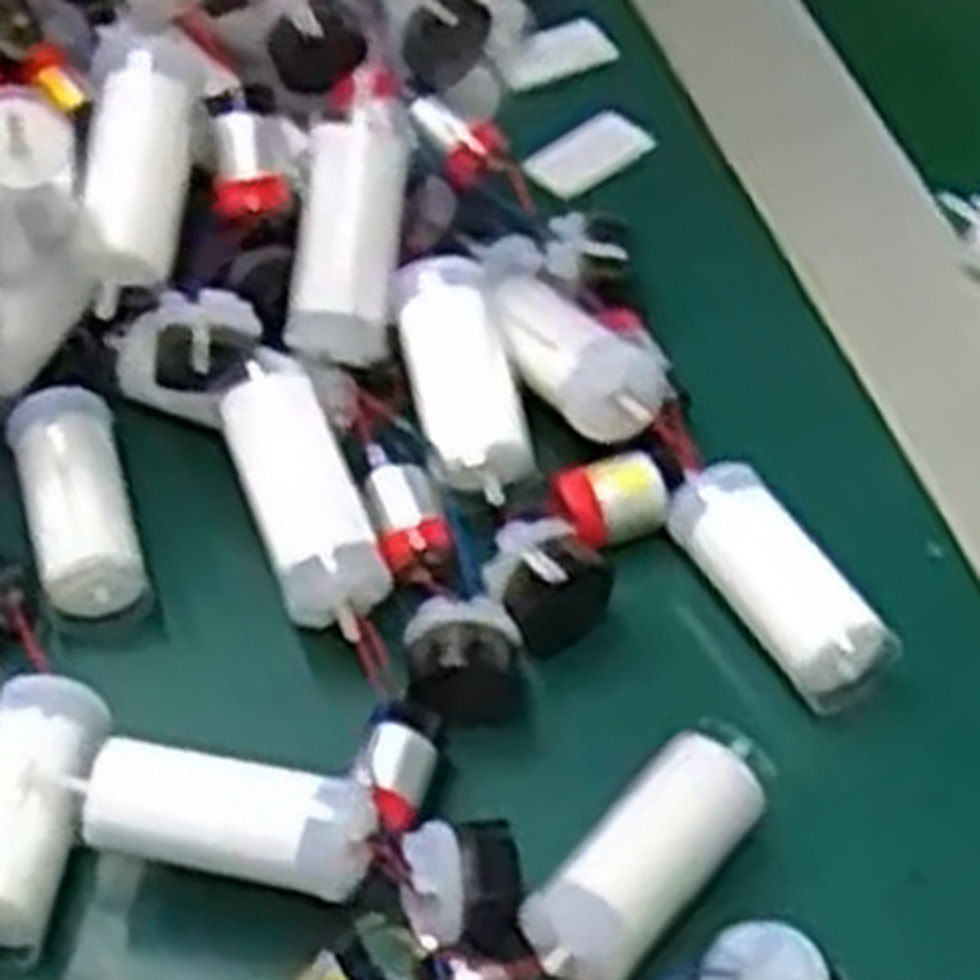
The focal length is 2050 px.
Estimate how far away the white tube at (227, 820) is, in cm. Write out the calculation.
Endpoints: (82, 793), (371, 846)
Real size: about 5.1 cm
Size in pixels = sqrt((371 - 82)^2 + (846 - 793)^2) = 294 px
Depth = focal length * real size / size in pixels = 2050 * 5.1 / 294 = 35.6 cm
